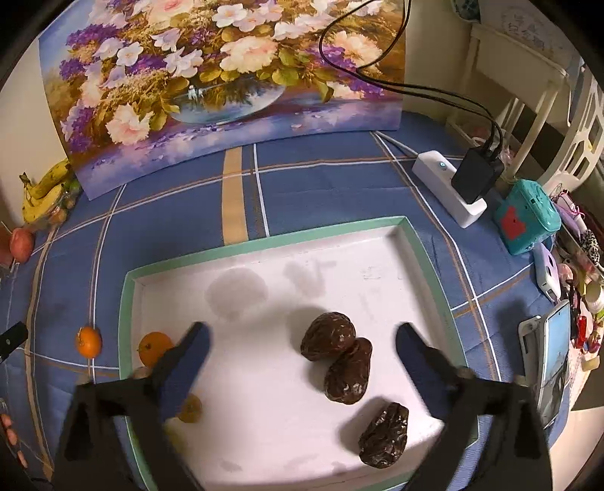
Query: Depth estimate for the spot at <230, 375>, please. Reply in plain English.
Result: In this image, the depth of the spot at <230, 375> is roughly 17.0 cm.
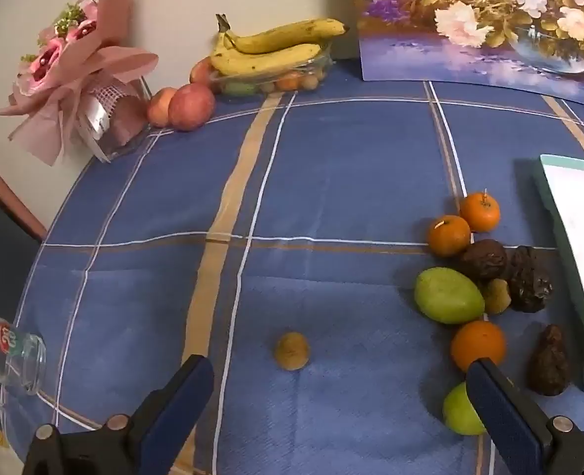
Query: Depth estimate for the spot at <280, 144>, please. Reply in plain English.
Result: In this image, the depth of the spot at <280, 144> is roughly 35.0 cm.
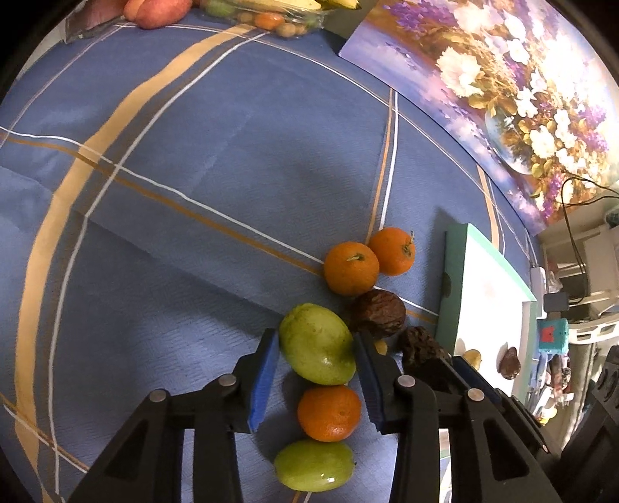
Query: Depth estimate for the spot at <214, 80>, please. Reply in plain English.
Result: In this image, the depth of the spot at <214, 80> is roughly 15.9 cm.
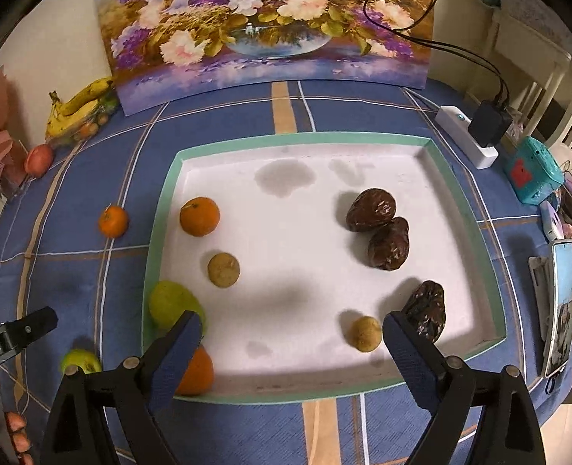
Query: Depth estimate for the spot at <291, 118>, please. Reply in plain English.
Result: In this image, the depth of the spot at <291, 118> is roughly 27.6 cm.
